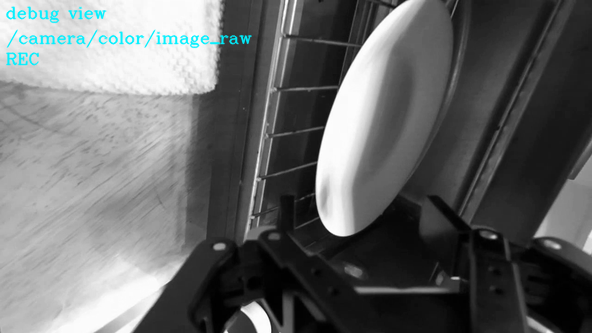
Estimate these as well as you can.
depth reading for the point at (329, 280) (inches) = 3.6
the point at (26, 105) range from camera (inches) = 6.4
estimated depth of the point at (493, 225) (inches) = 6.7
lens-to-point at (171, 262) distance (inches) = 10.9
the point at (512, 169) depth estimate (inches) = 6.3
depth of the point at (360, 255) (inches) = 12.2
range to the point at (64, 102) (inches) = 6.8
